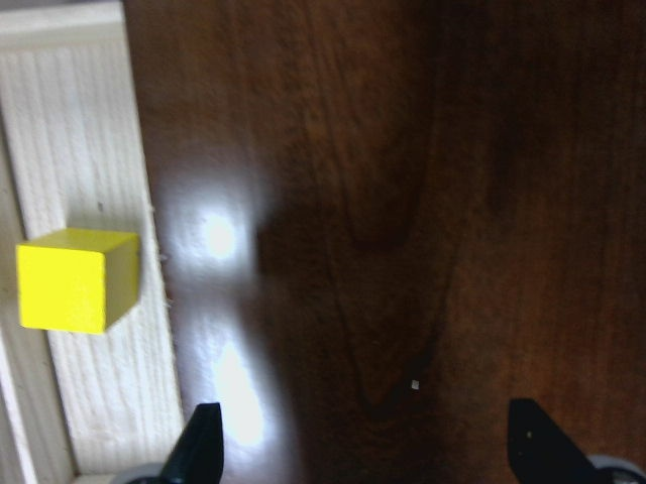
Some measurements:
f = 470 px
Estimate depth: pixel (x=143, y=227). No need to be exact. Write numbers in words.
thirty-one centimetres
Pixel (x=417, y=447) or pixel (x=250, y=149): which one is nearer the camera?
pixel (x=250, y=149)
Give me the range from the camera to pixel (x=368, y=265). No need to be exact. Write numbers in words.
twenty-three centimetres
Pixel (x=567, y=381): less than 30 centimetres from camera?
yes
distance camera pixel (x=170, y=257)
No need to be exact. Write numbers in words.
twenty-two centimetres
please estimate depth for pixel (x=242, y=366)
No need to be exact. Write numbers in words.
twenty-four centimetres
